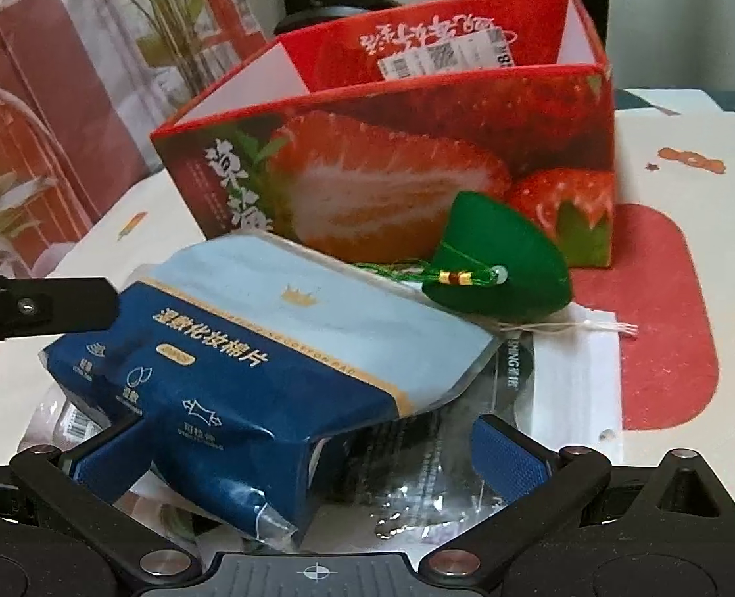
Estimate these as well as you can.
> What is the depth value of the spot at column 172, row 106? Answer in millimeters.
670 mm.
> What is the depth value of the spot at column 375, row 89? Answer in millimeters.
244 mm.
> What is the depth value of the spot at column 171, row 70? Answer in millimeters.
655 mm.
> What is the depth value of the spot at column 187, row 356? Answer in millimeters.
173 mm.
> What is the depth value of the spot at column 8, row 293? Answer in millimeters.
114 mm.
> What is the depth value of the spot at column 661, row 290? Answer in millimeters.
253 mm.
